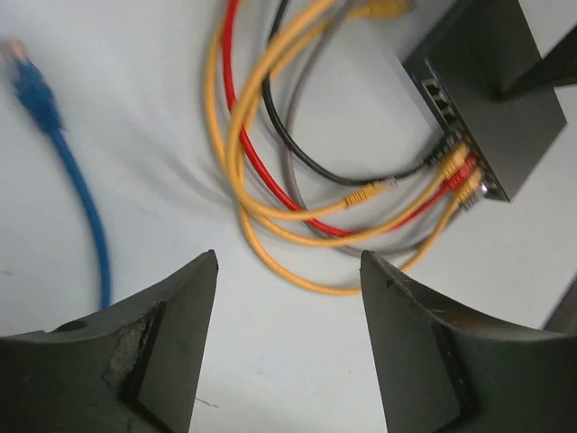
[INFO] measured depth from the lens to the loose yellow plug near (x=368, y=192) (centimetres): 25.7
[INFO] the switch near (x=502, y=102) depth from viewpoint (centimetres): 28.5
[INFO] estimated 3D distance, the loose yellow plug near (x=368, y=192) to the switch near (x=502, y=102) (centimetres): 14.2
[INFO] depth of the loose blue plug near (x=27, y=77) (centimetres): 16.6
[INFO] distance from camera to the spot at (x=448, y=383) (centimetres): 6.7
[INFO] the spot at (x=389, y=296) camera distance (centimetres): 10.8
